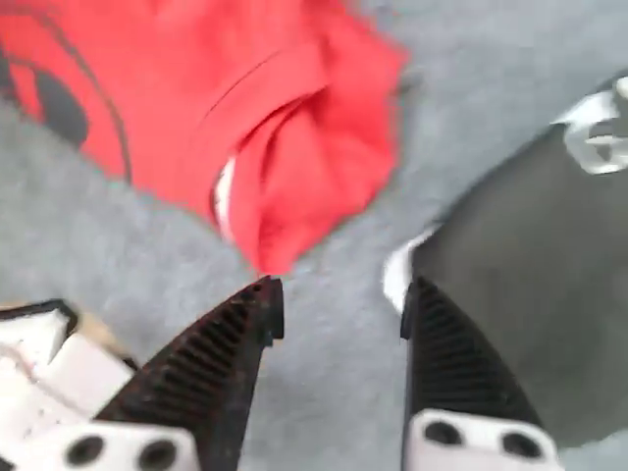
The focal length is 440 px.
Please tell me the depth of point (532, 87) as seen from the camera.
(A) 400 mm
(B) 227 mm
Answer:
(B)
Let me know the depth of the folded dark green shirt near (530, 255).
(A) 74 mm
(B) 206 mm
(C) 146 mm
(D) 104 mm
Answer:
(B)
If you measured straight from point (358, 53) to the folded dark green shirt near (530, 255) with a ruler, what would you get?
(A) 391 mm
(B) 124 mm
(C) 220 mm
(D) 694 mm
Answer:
(B)
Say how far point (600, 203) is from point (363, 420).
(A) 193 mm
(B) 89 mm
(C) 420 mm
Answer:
(A)
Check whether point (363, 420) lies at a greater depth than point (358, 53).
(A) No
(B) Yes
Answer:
(B)
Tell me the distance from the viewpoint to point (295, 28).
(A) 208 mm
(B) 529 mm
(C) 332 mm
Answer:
(A)
